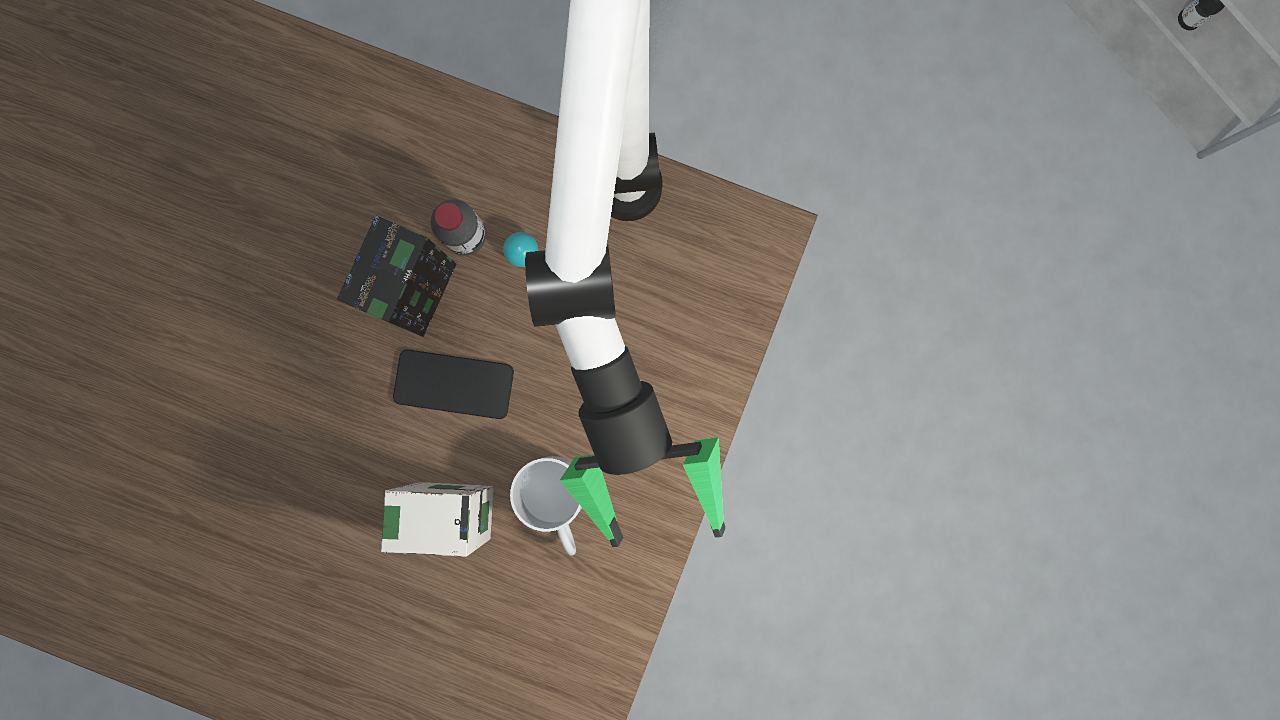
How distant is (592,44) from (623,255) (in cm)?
56.8

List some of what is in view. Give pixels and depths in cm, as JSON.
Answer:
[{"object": "bottle", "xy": [458, 227], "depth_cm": 118.0}, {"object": "phone", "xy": [453, 384], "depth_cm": 126.0}]

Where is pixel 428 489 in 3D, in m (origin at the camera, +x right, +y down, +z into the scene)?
(-0.236, 0.145, 1.138)

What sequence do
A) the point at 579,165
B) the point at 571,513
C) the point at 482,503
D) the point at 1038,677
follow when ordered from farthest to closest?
the point at 1038,677 → the point at 571,513 → the point at 482,503 → the point at 579,165

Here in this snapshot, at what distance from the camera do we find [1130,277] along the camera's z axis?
6.727ft

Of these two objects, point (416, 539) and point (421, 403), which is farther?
point (421, 403)

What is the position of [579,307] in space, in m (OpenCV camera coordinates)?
(-0.051, -0.044, 0.855)

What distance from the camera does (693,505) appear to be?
1.258 metres

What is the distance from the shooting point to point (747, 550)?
2014mm

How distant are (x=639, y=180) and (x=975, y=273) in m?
1.130

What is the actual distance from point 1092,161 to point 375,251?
1569 mm

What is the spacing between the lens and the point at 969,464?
2.025 metres

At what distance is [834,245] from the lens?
2.055 m

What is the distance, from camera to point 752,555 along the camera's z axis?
2.014 metres

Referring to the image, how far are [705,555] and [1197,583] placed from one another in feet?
3.188

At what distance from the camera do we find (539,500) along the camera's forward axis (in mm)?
1254

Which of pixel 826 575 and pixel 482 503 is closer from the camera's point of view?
pixel 482 503

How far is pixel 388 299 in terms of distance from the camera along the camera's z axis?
109.7 centimetres
